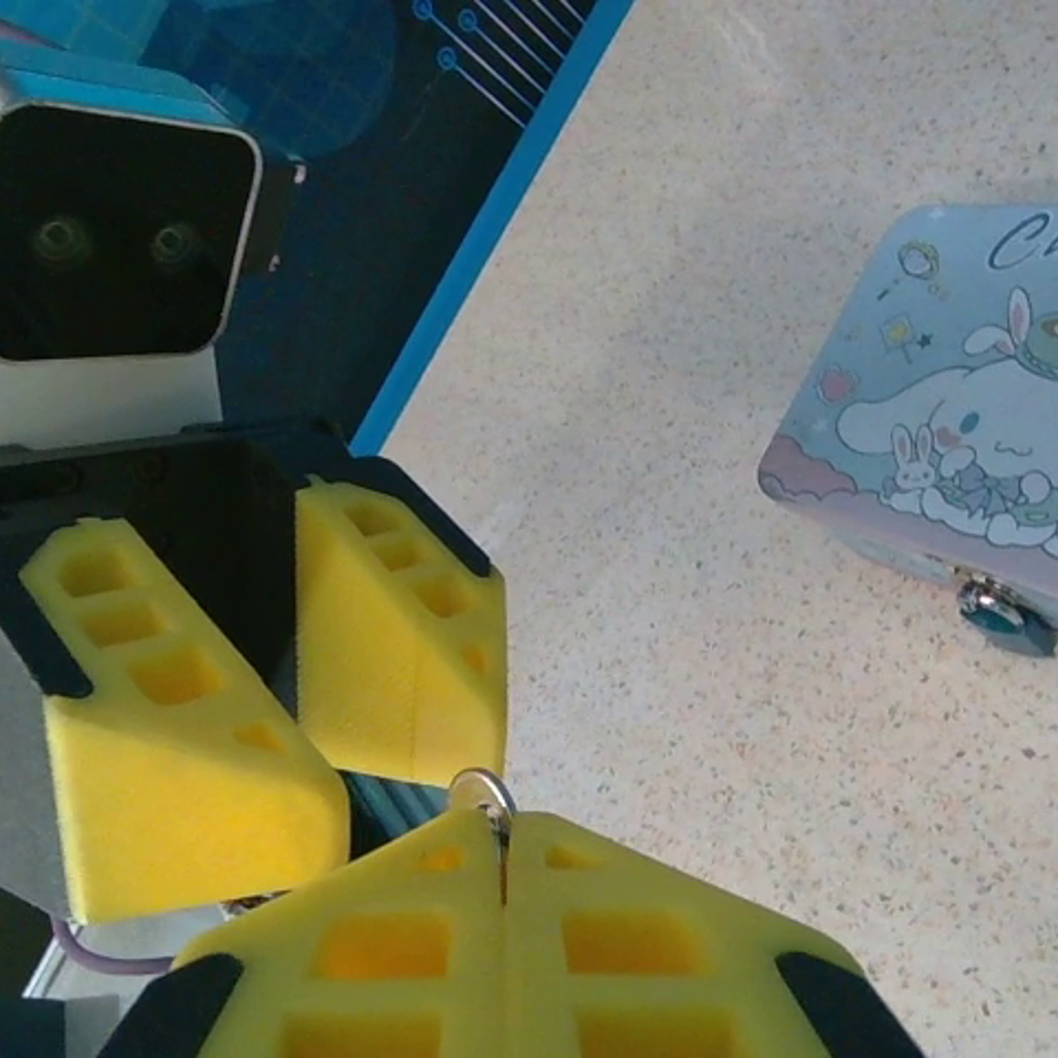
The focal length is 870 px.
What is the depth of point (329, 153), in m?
0.736
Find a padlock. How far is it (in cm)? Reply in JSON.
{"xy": [1001, 613], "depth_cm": 29.4}
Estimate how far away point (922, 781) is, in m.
0.327
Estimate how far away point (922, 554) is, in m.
0.288
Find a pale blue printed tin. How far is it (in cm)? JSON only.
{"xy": [1019, 444], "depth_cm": 27.2}
